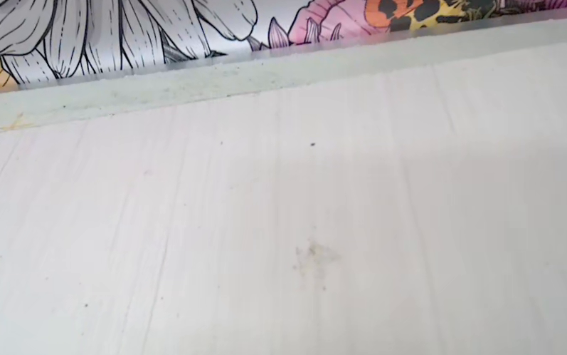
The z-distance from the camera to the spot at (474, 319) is 13 cm.
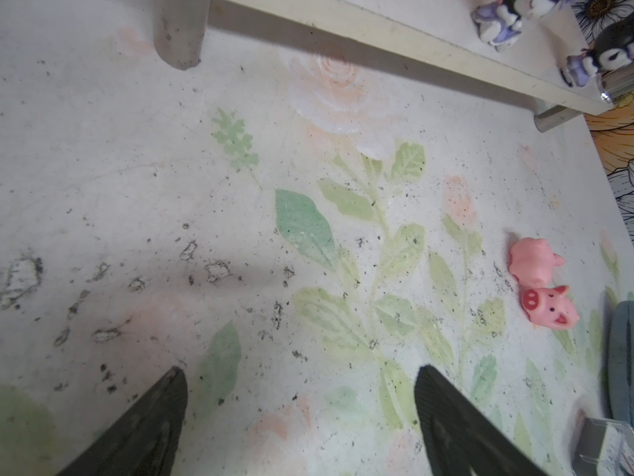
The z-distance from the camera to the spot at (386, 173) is 21 cm.
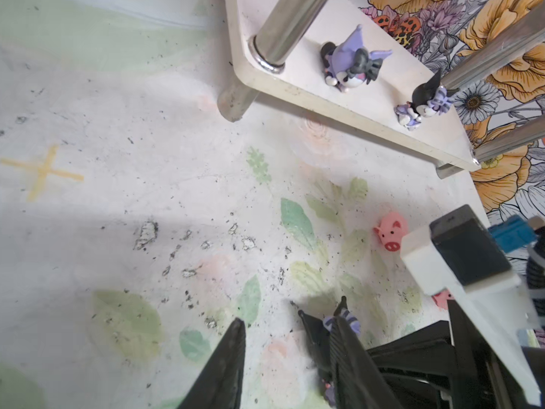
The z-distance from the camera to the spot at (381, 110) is 26 cm.
